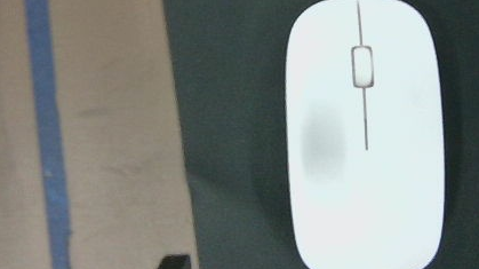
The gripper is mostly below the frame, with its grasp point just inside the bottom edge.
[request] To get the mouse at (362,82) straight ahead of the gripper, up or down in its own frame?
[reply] Up.
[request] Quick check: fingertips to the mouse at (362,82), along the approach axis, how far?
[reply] About 41 millimeters.
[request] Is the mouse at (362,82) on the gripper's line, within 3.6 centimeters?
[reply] Nope.
